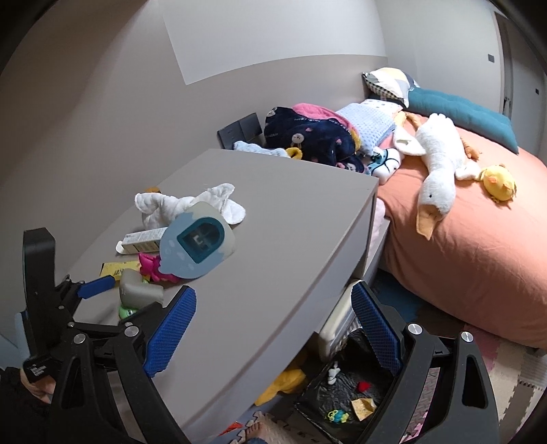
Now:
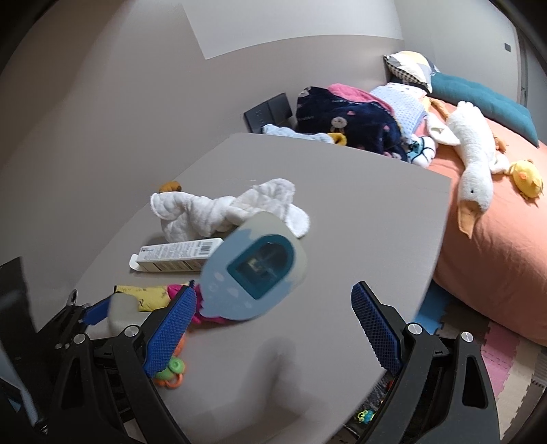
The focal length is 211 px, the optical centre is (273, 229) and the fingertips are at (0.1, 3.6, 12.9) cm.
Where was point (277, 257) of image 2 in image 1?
[213, 235]
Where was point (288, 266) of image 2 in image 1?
[220, 241]
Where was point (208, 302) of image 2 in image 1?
[164, 261]
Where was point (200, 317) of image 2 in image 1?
[158, 274]
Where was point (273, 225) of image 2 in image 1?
[209, 211]
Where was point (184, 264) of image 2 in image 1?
[155, 245]
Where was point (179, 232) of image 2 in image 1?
[154, 222]
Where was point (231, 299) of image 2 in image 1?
[179, 261]
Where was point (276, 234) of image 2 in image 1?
[211, 217]
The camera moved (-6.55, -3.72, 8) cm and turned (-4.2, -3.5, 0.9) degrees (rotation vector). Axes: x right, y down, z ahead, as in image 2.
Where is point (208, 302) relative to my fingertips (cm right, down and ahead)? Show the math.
Match in image 1: (164, 261)
Lens distortion: large, but it mostly cancels out here
Corrected for the turn = (164, 261) rotated by (4.2, 3.5, -0.9) degrees = (181, 246)
Parallax in y = 246 - 302 = -56 px
Pixels from centre = 246 - 229 = 17 px
Depth = (focal length × move down - pixels from centre × move ahead) / parallax = (211 × (-3.72) - 17 × 8) / (-56) = (-784.92 - 136) / (-56) = -920.92 / (-56) = 16.4 cm
Right of the camera ≈ -5.4 cm
Down from the camera ≈ 6.1 cm
Offset = (right, down, depth) - fingertips = (-5.4, 6.1, 16.4) - (0.1, 3.6, 12.9) = (-5.5, 2.5, 3.5) cm
Would the fingertips close on that exact spot? no
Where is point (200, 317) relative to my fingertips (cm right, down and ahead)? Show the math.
Match in image 1: (158, 274)
Lens distortion: large, but it mostly cancels out here
Corrected for the turn = (158, 274) rotated by (4.2, 3.5, -0.9) degrees = (176, 259)
Parallax in y = 259 - 317 = -58 px
Pixels from centre = 259 - 229 = 30 px
Depth = (focal length × move down - pixels from centre × move ahead) / parallax = (211 × (-3.72) - 30 × 8) / (-58) = (-784.92 - 240) / (-58) = -1024.92 / (-58) = 17.7 cm
Right of the camera ≈ -6.7 cm
Down from the camera ≈ 8.2 cm
Offset = (right, down, depth) - fingertips = (-6.7, 8.2, 17.7) - (0.1, 3.6, 12.9) = (-6.8, 4.6, 4.8) cm
Would the fingertips close on that exact spot? no
